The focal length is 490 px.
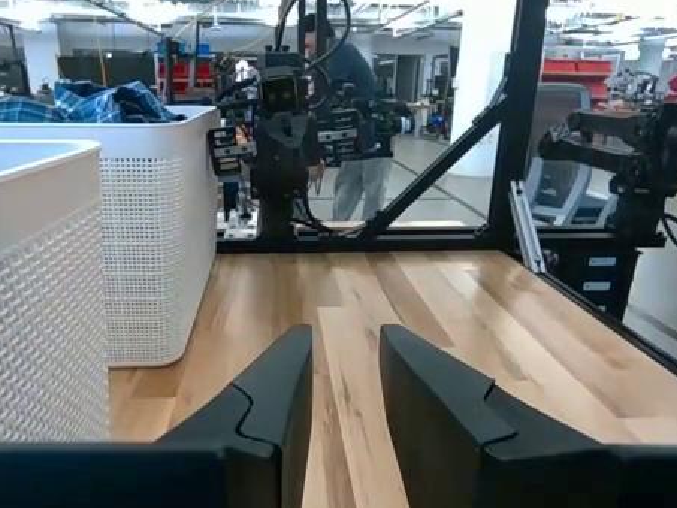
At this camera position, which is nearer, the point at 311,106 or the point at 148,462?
the point at 148,462

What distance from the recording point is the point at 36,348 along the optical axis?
0.161 m

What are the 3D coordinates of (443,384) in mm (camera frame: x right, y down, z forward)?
(16, 20, 76)

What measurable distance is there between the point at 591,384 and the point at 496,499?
1.463 feet

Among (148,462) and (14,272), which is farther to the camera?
(14,272)

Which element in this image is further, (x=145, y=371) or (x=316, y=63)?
(x=316, y=63)

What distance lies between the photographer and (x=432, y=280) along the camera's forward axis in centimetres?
66.3

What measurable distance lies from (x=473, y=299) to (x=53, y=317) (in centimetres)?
51.3

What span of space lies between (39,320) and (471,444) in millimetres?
159

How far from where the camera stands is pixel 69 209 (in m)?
0.182

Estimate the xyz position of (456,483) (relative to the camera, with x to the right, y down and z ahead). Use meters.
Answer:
(0.016, 0.031, 0.066)

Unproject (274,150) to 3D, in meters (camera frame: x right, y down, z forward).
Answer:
(-0.076, -0.121, 0.564)

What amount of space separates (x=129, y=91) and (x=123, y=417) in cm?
28.3

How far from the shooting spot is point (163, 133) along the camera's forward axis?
0.344 metres

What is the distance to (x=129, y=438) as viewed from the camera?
350 mm

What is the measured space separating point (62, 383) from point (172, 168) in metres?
0.216

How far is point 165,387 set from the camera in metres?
0.409

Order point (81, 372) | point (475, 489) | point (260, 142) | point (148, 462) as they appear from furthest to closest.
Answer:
point (260, 142), point (81, 372), point (475, 489), point (148, 462)

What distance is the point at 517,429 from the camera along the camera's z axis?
63mm

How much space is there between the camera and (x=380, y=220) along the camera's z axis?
0.784 metres

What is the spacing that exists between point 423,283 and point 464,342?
6.30 inches

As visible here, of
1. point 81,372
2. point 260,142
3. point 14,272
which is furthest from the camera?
point 260,142

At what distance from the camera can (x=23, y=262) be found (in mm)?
148
